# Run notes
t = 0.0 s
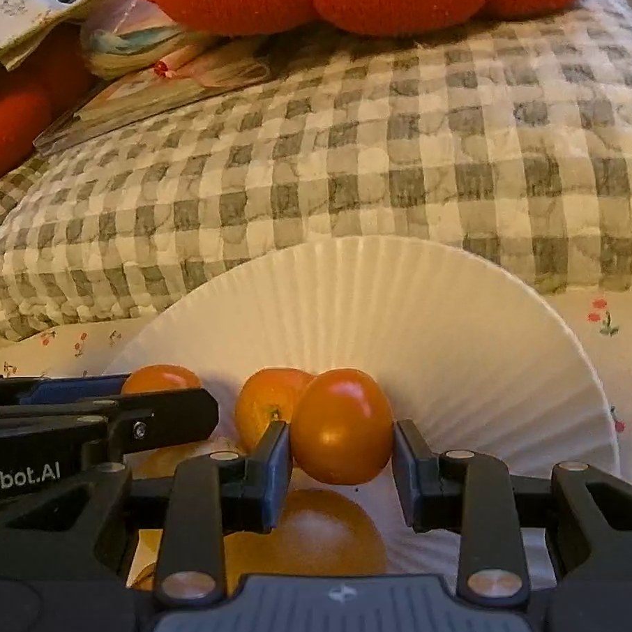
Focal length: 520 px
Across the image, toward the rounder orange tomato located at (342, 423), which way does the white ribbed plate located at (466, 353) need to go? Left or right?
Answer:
left
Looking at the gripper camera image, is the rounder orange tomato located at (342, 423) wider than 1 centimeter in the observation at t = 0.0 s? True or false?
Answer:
True
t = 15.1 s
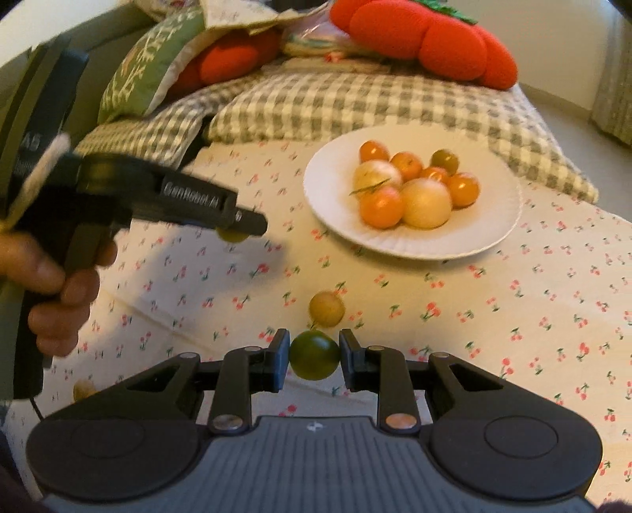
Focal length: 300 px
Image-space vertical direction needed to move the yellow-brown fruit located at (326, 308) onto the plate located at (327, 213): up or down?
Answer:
up
